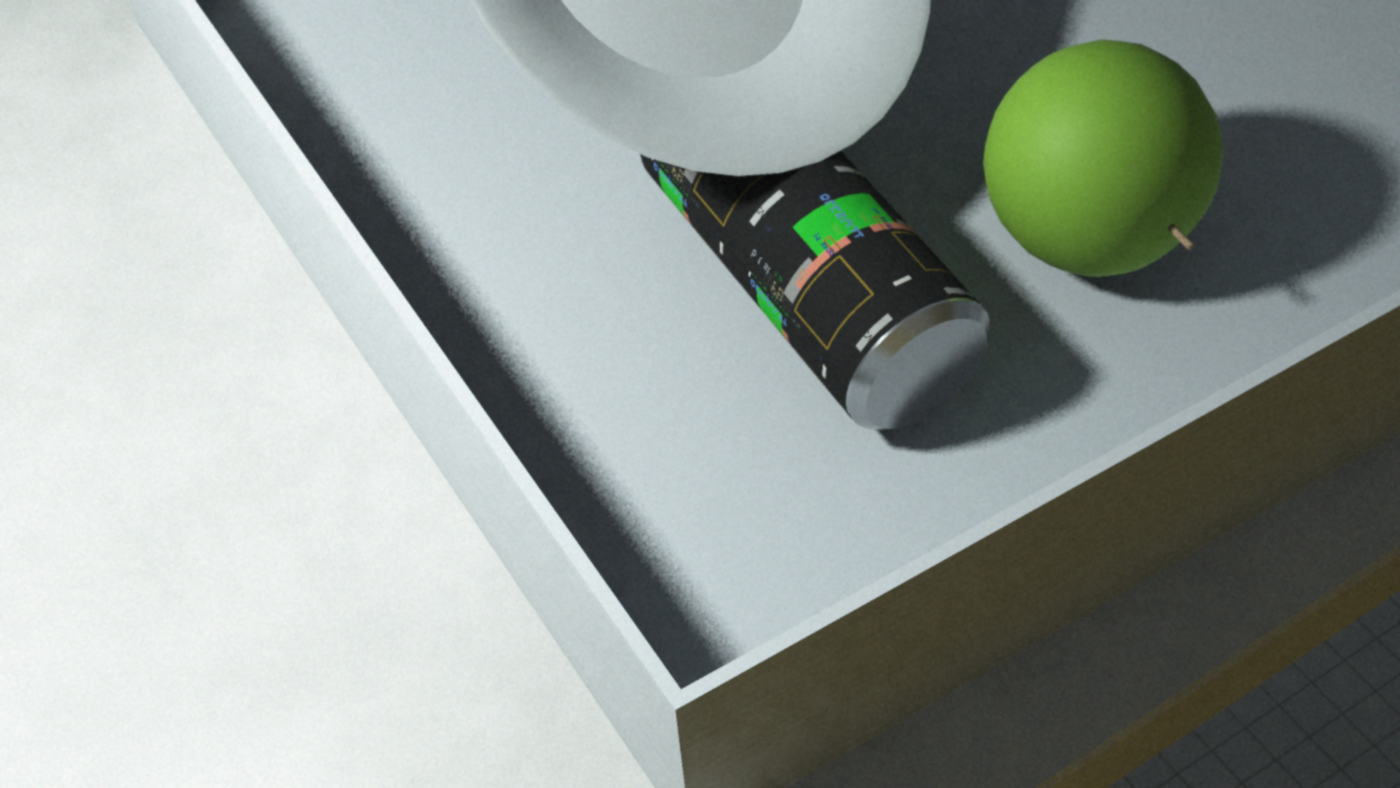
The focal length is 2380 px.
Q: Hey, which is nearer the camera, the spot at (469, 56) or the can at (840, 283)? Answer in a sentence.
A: The can at (840, 283) is in front.
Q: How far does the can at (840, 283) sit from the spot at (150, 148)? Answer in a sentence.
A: My estimate is 0.274 m.
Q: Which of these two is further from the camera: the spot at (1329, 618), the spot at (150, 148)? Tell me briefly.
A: The spot at (150, 148), by depth.
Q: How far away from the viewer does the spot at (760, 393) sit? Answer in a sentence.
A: It's roughly 0.763 m from the lens.
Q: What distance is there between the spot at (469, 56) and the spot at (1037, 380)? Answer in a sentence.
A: My estimate is 0.248 m.
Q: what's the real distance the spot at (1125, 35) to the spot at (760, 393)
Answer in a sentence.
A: That's roughly 0.205 m.
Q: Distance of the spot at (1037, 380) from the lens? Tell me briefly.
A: Close to 0.760 m.
